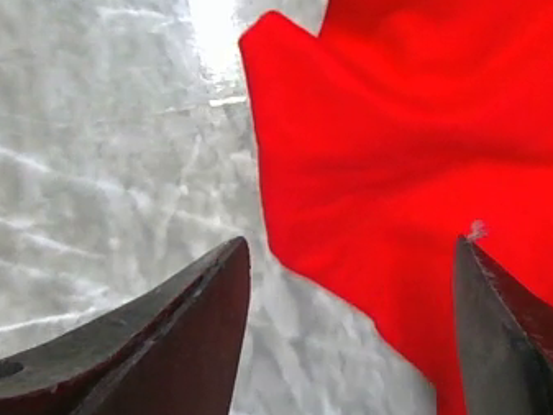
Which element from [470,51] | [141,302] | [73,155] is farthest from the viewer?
[73,155]

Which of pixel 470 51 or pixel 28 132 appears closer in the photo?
pixel 470 51

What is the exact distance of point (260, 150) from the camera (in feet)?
0.828

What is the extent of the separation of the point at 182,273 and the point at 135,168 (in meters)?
0.153

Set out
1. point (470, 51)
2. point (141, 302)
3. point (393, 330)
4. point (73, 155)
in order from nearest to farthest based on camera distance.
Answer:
point (141, 302) < point (470, 51) < point (393, 330) < point (73, 155)

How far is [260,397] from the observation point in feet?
0.902

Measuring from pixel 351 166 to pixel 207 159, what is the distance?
0.061 meters

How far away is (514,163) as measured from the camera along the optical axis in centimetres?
23.5

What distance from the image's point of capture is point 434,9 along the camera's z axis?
23.0 cm

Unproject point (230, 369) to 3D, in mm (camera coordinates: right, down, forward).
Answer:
(-9, 33, 134)

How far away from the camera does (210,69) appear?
0.259m

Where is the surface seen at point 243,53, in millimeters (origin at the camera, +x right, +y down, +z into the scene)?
(-12, -60, 254)

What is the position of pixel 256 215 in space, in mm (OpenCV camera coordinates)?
(-7, 3, 264)

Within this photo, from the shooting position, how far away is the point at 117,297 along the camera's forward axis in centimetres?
28.2

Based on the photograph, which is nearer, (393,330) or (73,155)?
(393,330)

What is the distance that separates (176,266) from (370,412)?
0.099 meters

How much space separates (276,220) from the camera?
257mm

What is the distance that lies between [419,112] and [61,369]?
17.6 cm

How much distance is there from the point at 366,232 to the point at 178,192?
0.257 ft

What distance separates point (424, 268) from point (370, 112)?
0.065 meters

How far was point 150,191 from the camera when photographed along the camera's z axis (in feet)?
0.892

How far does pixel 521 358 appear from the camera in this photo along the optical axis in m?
0.079
